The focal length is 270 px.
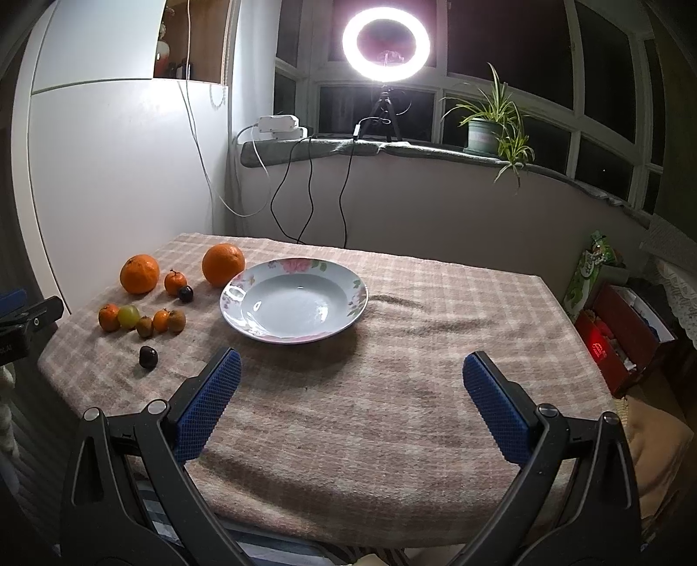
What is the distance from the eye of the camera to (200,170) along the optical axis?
0.612 m

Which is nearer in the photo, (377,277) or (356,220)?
(377,277)

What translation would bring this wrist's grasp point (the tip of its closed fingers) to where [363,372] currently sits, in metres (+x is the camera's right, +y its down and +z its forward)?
(0.013, 0.059, 0.122)

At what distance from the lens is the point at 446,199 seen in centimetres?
67.9

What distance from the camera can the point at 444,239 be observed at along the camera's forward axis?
0.733 m

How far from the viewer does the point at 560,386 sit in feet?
0.708

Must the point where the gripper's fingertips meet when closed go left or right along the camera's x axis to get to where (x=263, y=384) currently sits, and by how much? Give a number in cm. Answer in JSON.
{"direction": "left", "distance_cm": 8.2}

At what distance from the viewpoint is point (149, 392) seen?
195mm

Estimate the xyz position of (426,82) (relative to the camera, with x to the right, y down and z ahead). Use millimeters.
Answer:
(398, -998, 1083)

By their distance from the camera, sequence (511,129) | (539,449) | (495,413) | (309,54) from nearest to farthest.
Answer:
1. (539,449)
2. (495,413)
3. (511,129)
4. (309,54)

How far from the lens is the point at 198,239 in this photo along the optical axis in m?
0.528

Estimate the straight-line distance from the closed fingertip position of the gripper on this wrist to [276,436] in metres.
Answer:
0.125

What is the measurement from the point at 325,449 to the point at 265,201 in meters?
0.725

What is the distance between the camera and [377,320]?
327 mm

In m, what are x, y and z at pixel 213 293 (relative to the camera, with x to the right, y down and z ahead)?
(-0.202, 0.027, 0.361)

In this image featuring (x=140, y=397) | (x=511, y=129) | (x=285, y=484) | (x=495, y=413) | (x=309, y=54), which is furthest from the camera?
(x=309, y=54)

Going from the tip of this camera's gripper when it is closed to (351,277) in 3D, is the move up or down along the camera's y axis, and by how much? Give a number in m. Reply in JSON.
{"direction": "up", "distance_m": 0.034}

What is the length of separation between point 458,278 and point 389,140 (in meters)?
0.510

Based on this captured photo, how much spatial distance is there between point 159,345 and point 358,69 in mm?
855

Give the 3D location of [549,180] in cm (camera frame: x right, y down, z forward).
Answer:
(58.0, -27.8, 58.3)

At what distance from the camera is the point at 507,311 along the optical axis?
347mm

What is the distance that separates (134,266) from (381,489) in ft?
1.420

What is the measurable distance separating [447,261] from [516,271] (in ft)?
0.795

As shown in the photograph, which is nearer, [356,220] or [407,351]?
[407,351]

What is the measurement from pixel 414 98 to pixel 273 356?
1.452 m

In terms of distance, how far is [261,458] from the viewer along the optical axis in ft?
0.539

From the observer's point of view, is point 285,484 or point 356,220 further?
point 356,220
